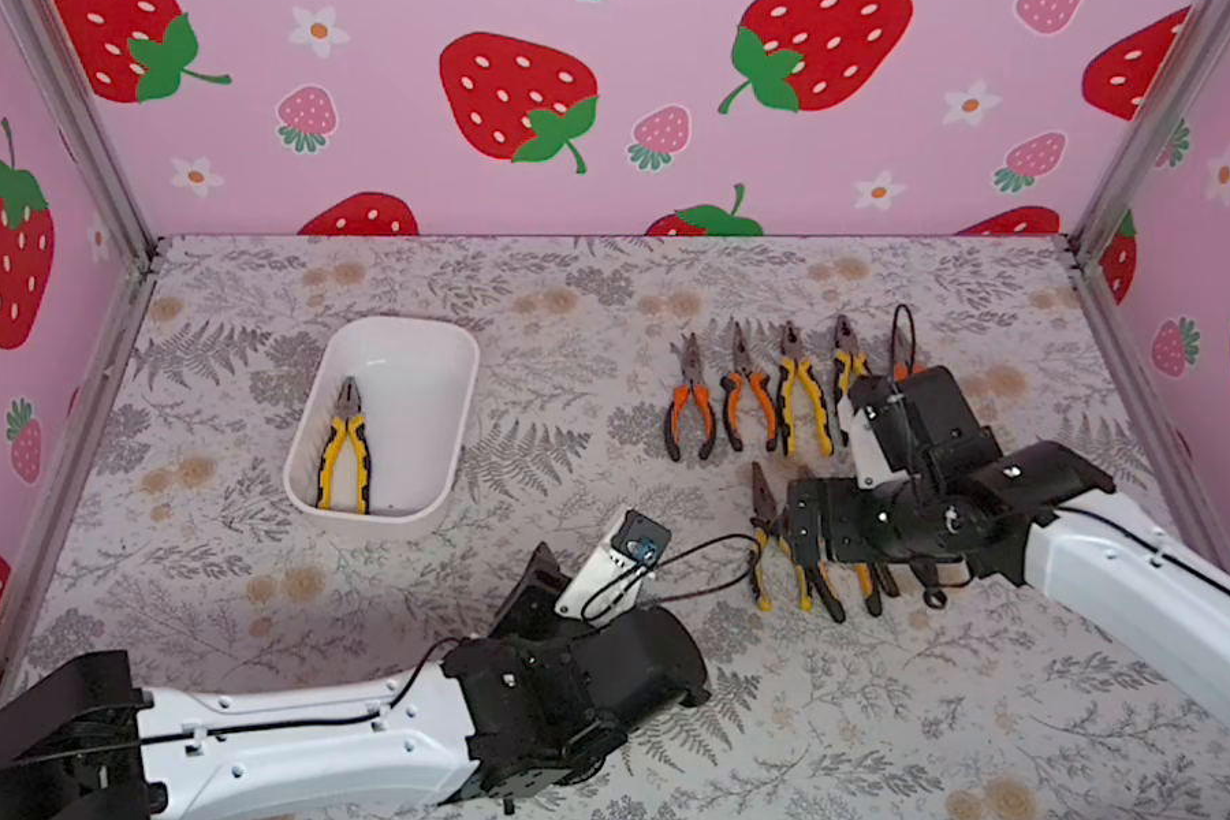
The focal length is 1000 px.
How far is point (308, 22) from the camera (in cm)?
104.9
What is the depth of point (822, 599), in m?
0.930
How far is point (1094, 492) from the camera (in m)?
0.583
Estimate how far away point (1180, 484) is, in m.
1.065
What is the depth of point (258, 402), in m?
1.089
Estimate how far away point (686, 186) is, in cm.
120.6
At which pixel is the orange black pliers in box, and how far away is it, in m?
(730, 386), 1.088 m
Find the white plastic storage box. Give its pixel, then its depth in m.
(416, 377), 1.091 m
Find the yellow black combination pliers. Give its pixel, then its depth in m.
(350, 424), 1.047 m
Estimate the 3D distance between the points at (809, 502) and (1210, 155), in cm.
63.8
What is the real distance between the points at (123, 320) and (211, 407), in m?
0.230
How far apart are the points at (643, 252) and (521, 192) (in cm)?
16.7
